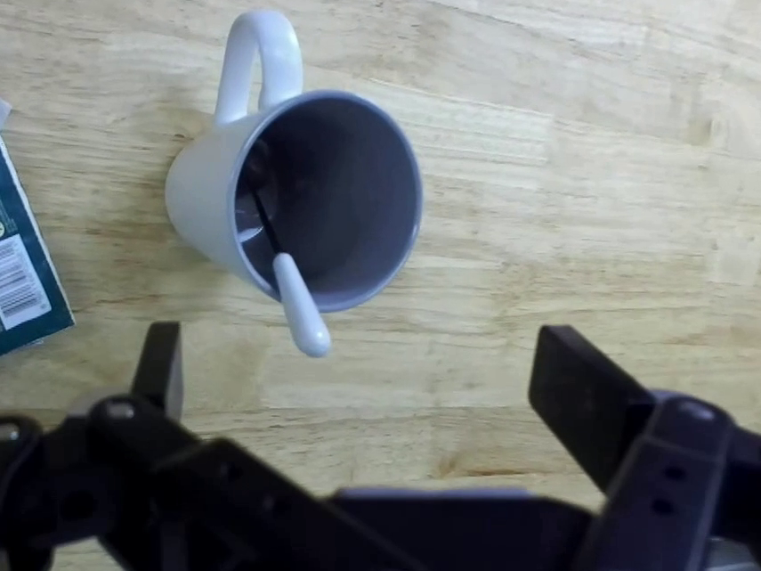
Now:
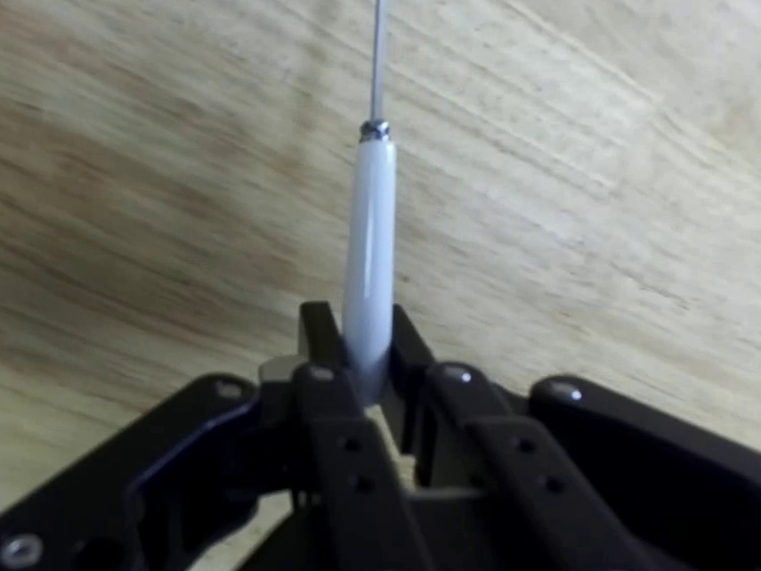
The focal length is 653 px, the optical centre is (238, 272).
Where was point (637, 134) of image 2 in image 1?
[549, 133]
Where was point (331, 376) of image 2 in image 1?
on the gripper
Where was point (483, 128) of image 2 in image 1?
[486, 157]
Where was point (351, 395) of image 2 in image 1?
on the gripper
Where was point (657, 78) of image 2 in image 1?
[548, 107]
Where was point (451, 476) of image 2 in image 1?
on the gripper
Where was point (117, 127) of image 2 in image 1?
hidden
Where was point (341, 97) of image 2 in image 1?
[428, 167]
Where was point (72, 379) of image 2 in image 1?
[359, 326]
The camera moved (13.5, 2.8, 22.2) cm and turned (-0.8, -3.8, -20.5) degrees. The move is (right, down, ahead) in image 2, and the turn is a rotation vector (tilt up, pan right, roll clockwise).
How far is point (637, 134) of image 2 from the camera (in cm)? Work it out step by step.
In image 1: (549, 133)
Lens distortion: small
Corrected for the turn = (549, 133) rotated by (0.8, 3.8, 20.5) degrees = (636, 249)
Shift in y = 249 - 134 = 115 px
Pixels from centre = 249 - 272 = -23 px
Depth = (focal length * move down - pixels from centre * move ahead) / shift = (653 * 2.8 - (-23) * 22.2) / 115 = (1828.4 - (-510.6)) / 115 = 2339 / 115 = 20.3 cm
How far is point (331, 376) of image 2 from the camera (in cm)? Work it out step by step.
In image 1: it moves with the camera, so can't triangulate
Depth by eye ≈ 12.6 cm
